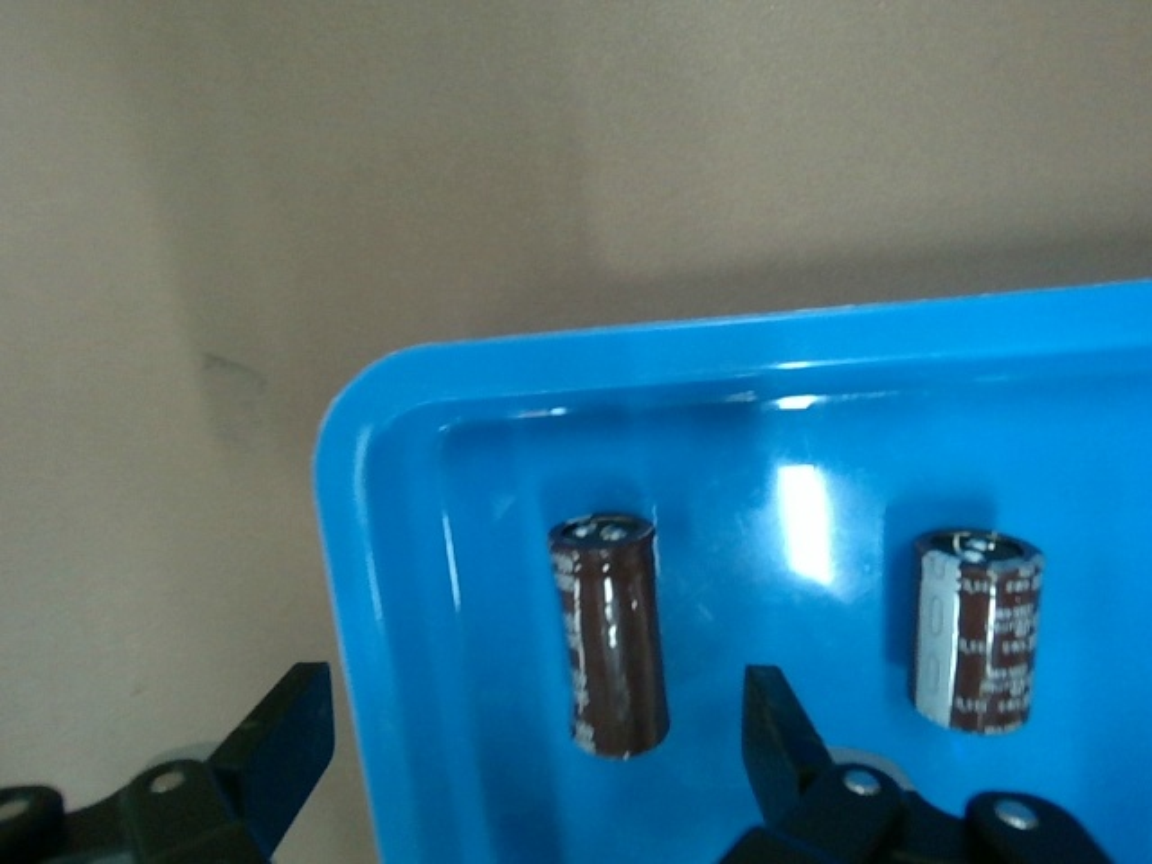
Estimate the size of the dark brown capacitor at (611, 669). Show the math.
Physical size ≈ 6.7 cm
Opposite edges: (600, 513), (618, 759)
Size in pixels = √((618 - 600)² + (759 - 513)²) = 247 px
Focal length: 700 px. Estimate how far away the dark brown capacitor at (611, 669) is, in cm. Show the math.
Distance = focal length · physical size / size in pixels = 700 · 6.7 / 247 = 19.0 cm
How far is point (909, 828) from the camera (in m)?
0.10
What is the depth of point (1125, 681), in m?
0.20
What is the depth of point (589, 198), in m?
0.19
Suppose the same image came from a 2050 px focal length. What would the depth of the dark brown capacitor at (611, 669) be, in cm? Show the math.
Distance = focal length · physical size / size in pixels = 2050 · 6.7 / 247 = 55.6 cm
